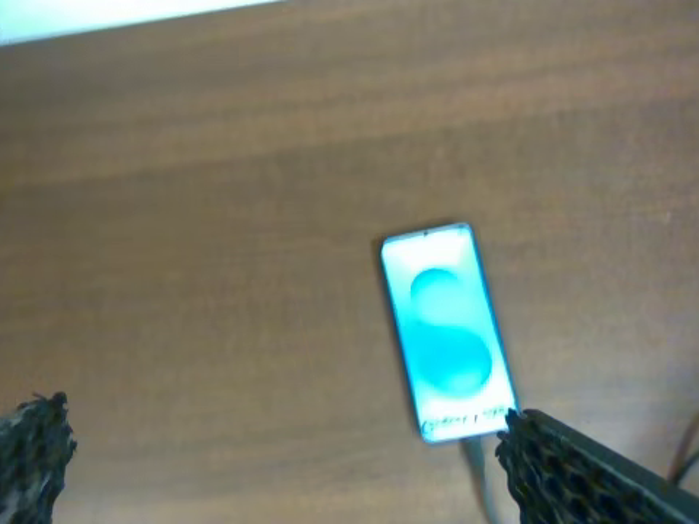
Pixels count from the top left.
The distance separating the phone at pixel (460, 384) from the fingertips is 30 cm.
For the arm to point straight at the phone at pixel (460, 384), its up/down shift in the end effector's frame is 17 cm down.
